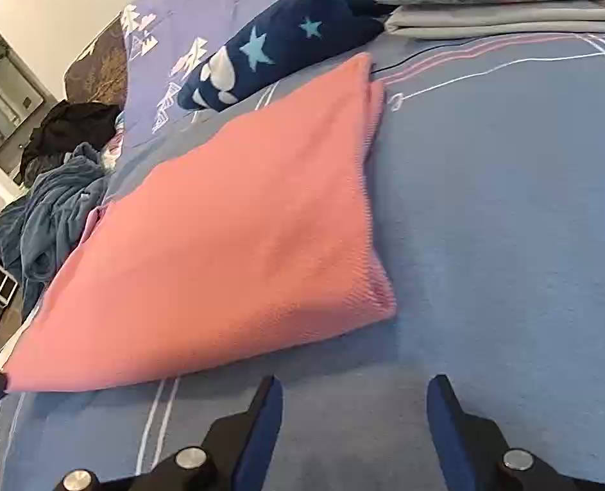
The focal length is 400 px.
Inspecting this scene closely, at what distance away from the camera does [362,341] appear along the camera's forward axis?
0.492ft

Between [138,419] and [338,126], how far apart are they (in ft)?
0.691

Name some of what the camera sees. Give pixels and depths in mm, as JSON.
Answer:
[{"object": "navy star-print pillow", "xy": [282, 44], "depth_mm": 420}]

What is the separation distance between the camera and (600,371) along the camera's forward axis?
3.67 inches

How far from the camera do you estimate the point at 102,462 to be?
0.187 meters

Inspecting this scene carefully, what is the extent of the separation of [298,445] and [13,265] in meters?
1.395

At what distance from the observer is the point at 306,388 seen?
150mm

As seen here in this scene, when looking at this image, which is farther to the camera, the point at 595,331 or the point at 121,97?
the point at 121,97

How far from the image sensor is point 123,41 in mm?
1227

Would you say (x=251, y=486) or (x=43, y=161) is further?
(x=43, y=161)

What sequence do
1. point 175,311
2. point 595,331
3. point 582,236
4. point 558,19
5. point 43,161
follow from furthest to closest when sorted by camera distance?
point 43,161, point 558,19, point 175,311, point 582,236, point 595,331

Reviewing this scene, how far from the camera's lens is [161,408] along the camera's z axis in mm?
188

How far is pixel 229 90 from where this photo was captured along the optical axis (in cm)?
52.4

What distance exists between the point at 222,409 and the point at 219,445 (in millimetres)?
89

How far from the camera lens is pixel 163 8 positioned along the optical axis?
112.6 cm

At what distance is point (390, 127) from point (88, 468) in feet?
0.944

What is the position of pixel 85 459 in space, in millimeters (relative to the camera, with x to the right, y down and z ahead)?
(-145, 130, 198)

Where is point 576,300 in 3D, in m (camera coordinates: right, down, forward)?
(0.095, 0.017, 0.113)
